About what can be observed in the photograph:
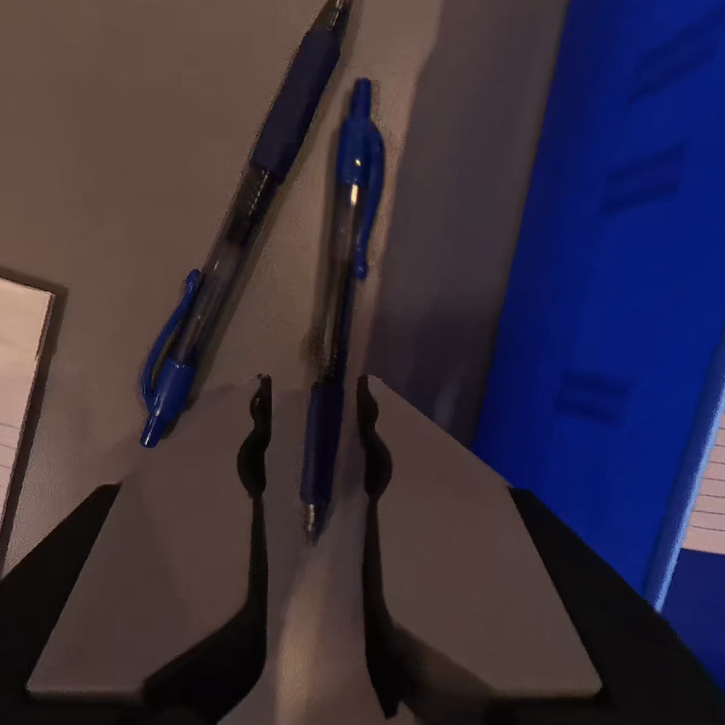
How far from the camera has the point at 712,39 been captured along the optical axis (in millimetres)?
114

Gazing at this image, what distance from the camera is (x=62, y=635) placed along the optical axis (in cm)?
6.2

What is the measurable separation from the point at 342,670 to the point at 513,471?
103 millimetres

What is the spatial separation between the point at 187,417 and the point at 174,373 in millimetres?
17

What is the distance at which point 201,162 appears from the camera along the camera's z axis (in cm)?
16.5

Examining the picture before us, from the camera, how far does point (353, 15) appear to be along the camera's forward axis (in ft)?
0.565

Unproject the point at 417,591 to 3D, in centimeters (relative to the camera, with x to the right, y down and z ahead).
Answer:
(0.8, 3.2, 7.3)

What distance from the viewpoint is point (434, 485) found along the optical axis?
9.5 centimetres

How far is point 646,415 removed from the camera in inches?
4.13

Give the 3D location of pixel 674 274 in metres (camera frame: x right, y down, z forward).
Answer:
(0.057, -0.015, 0.107)

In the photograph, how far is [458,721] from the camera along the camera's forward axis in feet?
0.182

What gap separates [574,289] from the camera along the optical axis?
0.144m

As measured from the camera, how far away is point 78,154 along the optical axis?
156mm

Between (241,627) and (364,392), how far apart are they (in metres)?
0.068

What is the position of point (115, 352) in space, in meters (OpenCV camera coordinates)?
(-0.076, -0.002, 0.162)
